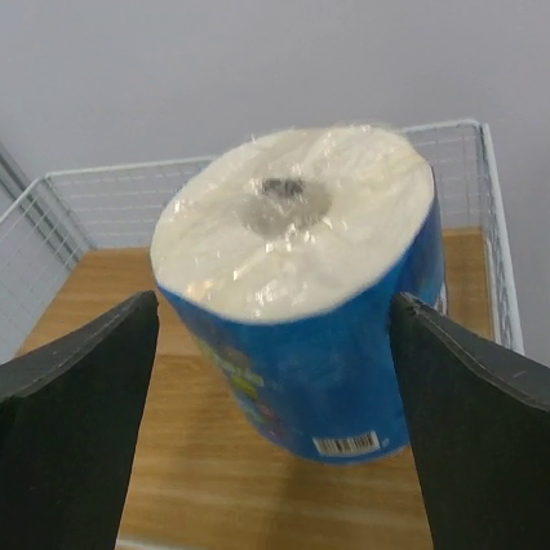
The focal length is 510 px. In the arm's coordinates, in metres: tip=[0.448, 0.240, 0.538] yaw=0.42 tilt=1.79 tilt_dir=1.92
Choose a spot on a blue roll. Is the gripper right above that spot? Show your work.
Blue roll: at (285, 249)
Spot straight below the gripper: (289, 340)
Error right in the picture ≈ 0.003 m
Error up in the picture ≈ 0.027 m
Picture right, in the arm's axes = (cos(yaw), sin(yaw)) = (cos(0.42), sin(0.42)) = (0.913, 0.408)
Picture up, in the arm's axes = (-sin(yaw), cos(yaw)) = (-0.408, 0.913)
Move = error right × picture right + error up × picture up = 0.003 × (0.913, 0.408) + 0.027 × (-0.408, 0.913) = (-0.008, 0.026) m
New position = tip + move = (0.448, 0.240) + (-0.008, 0.026) = (0.440, 0.266) m
Distance to move = √((-0.008)² + 0.026²) = 0.027 m
Lined up (within 0.02 m)? 0.027 ≥ 0.02, so no
